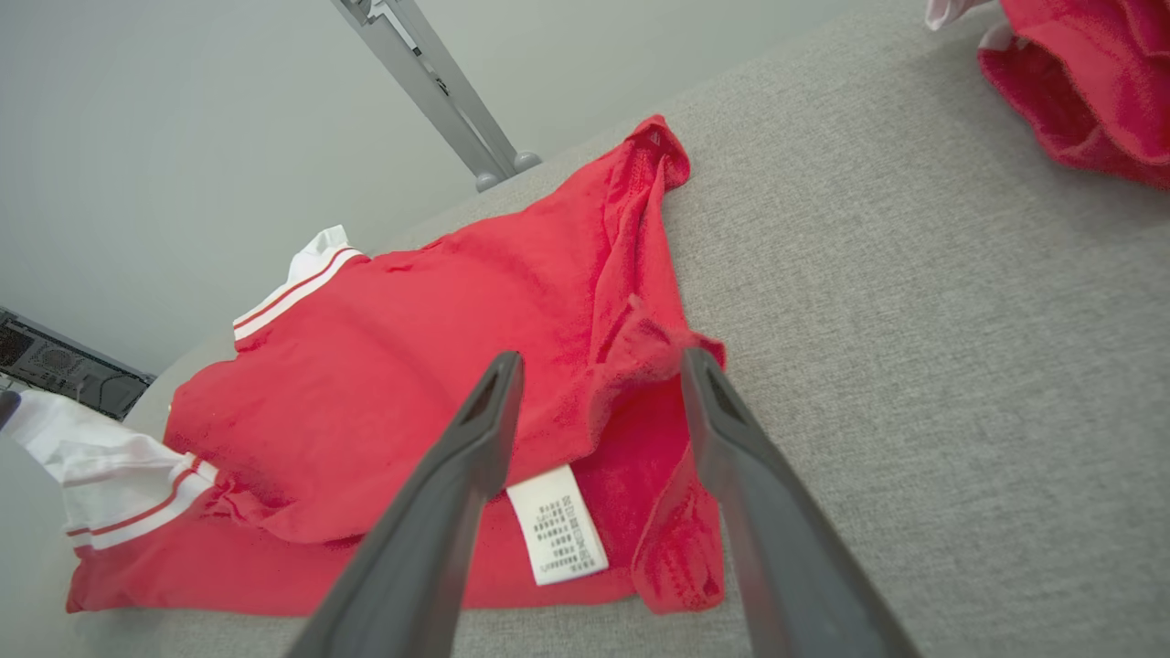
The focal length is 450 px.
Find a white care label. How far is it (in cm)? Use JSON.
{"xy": [555, 524], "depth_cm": 14.5}
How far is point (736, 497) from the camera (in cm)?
7.6
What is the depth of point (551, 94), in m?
0.598
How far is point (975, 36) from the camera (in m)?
0.208
